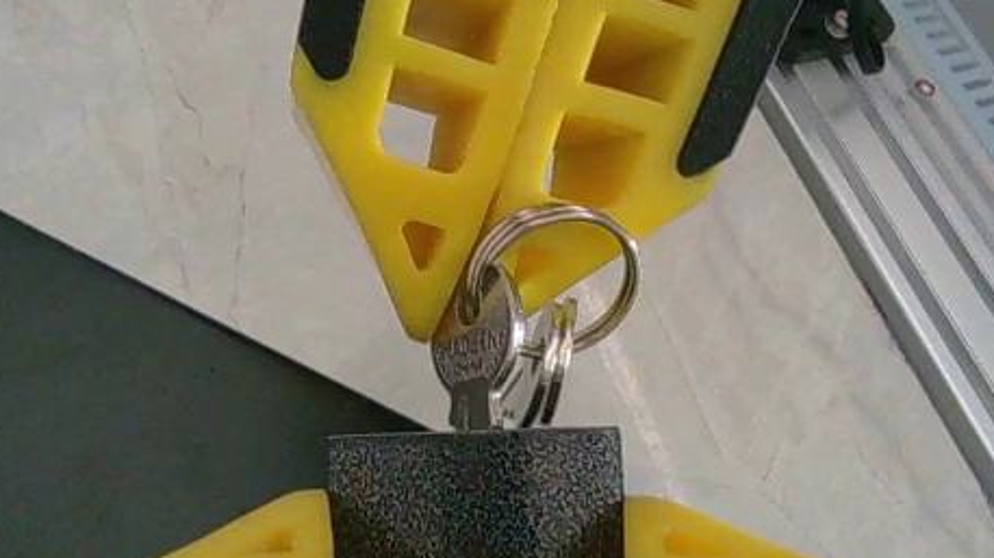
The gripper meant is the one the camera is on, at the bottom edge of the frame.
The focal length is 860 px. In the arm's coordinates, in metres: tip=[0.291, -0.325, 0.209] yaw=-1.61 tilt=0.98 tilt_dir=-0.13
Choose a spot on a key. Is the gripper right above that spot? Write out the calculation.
Key: pixel (480, 350)
Going straight down, the gripper lands at: (483, 551)
Offset right in the image ≈ 0.000 m
Offset up in the image ≈ 0.022 m
Image right, in the arm's axes = (cos(yaw), sin(yaw)) = (cos(-1.61), sin(-1.61)) = (-0.039, -0.999)
Image up, in the arm's axes = (-sin(yaw), cos(yaw)) = (0.999, -0.039)
Move = offset right × image right + offset up × image up = 0.000 × (-0.039, -0.999) + 0.022 × (0.999, -0.039) = (0.022, -0.001) m
Goal = tip + move = (0.291, -0.325) + (0.022, -0.001) = (0.313, -0.326) m
Length of the move = √(0.022² + (-0.001)²) = 0.022 m
Lined up (within 0.02 m)? 0.022 ≥ 0.02, so no
